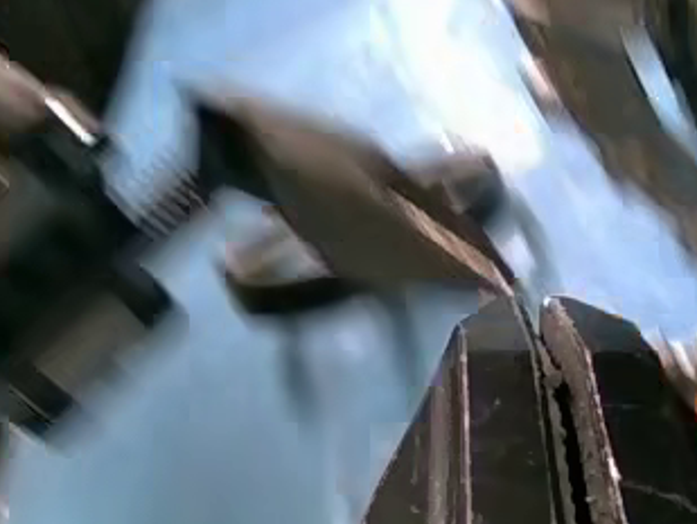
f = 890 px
Question: How much distance separates the camera from the surface at column 296, row 222? Answer in cm. Reply in plain English.
Answer: About 16.2 cm.

Question: How far is the surface at column 546, row 179 from where the picture was taken? Answer in cm. Reply in plain English.
Answer: Roughly 25.4 cm from the viewpoint.

Question: Not the pixel distance, the real one: how far is the surface at column 470, row 143 from the surface at column 84, row 134? Answer in cm. Reply in plain English.
Answer: About 16.0 cm, straight-line.

Question: If you measured from the camera, how much farther would the surface at column 470, row 143 be than the surface at column 59, row 172? Answer in cm. Reply in plain English.
Answer: It's 13.9 cm deeper.

Question: Range to the surface at column 84, row 134? Answer in cm. Reply in plain English.
Answer: I'd say 15.8 cm.

